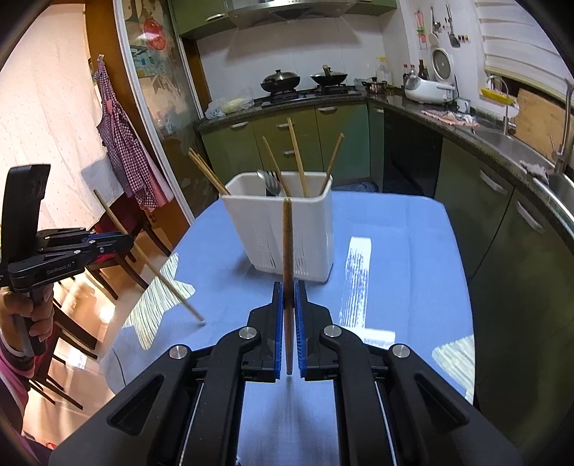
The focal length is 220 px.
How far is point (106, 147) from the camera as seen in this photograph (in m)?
0.848

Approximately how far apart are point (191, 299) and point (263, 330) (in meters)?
0.326

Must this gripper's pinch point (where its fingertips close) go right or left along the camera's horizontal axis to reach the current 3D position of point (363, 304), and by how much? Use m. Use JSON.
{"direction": "right", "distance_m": 0.113}

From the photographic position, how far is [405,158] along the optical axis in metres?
1.040

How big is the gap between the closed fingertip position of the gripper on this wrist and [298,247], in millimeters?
168

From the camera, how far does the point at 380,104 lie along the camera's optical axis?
1.123 m

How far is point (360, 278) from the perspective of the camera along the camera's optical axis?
13.01 inches

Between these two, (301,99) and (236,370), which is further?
(301,99)

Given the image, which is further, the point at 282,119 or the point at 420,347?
the point at 282,119

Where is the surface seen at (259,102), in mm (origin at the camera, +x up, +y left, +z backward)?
(1127, 211, -1609)

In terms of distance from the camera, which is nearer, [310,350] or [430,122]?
[310,350]

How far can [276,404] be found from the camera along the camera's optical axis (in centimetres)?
21.2

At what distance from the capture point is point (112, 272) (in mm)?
1673

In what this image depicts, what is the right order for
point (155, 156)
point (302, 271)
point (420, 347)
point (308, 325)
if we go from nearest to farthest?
point (308, 325), point (420, 347), point (302, 271), point (155, 156)

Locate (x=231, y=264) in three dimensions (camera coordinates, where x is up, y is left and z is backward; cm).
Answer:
(-5.3, 10.0, -40.8)

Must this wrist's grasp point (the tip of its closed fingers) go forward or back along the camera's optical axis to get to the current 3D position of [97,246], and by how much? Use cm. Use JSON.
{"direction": "forward", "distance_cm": 3.0}

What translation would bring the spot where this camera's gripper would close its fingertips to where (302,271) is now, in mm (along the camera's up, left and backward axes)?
(-16, -25, -203)

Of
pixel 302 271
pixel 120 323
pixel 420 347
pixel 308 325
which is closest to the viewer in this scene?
pixel 308 325

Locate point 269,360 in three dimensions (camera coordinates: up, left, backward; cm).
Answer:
(-4.4, 0.5, -7.0)

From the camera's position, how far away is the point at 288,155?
1622 mm

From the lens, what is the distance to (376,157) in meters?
1.488

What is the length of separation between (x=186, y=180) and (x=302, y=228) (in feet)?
4.126

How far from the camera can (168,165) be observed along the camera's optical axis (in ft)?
3.461

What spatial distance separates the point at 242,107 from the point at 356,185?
1.155m

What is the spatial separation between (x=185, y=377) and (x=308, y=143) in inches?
66.49

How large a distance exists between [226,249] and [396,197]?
0.398 metres

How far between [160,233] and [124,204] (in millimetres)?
486
